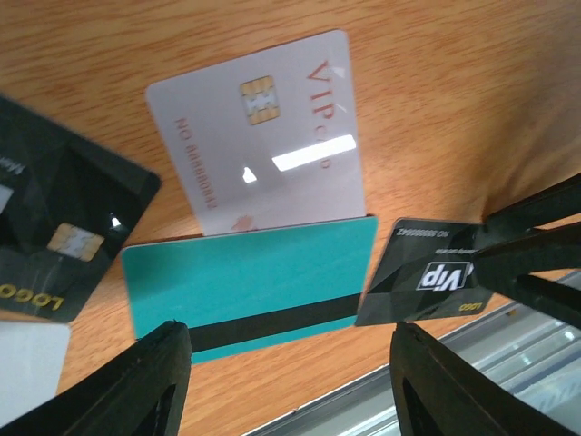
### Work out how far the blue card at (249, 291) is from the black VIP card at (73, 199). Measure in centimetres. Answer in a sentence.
Between the blue card at (249, 291) and the black VIP card at (73, 199), the distance is 6.1 cm.

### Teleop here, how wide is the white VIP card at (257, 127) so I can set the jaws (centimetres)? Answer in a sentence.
Edge to edge, the white VIP card at (257, 127) spans 5.4 cm.

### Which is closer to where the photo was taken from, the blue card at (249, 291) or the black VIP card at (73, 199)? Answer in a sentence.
Out of the blue card at (249, 291) and the black VIP card at (73, 199), closest to the camera is the black VIP card.

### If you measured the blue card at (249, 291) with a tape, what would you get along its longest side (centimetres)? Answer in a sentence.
The object referred to as the blue card at (249, 291) is roughly 8.5 cm long.

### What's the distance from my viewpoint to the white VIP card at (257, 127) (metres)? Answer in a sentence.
Measured from the camera, the white VIP card at (257, 127) is 0.096 m away.

